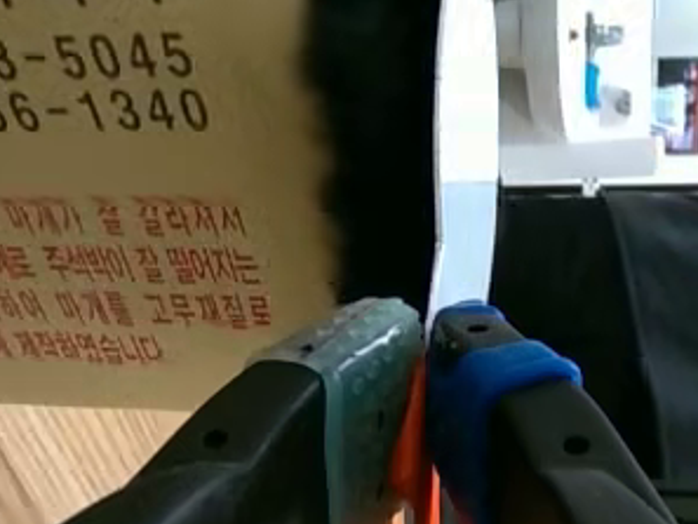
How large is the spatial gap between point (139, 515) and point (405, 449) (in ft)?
0.139

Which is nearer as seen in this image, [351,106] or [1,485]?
[351,106]

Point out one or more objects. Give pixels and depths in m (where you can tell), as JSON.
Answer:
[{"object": "disc", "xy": [461, 106]}, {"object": "fur", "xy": [365, 17], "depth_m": 0.114}]

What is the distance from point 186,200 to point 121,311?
2.8 centimetres

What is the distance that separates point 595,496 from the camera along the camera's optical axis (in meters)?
0.072

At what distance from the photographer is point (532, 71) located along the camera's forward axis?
2.141 meters

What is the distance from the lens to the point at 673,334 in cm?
85.7

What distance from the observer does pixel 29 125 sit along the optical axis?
0.452 ft

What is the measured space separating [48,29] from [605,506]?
0.309 feet

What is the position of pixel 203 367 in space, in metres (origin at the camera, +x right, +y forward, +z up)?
(-0.024, 0.160, -0.018)

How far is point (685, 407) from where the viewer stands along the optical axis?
0.806 metres

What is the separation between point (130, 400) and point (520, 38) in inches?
83.62

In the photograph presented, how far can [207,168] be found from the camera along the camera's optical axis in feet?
0.438

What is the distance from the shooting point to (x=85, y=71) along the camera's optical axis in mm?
129

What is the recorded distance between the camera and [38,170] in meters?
0.142

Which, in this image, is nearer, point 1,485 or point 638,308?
point 1,485

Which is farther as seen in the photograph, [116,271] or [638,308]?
[638,308]

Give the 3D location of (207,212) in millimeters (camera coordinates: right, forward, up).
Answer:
(-20, 139, 7)
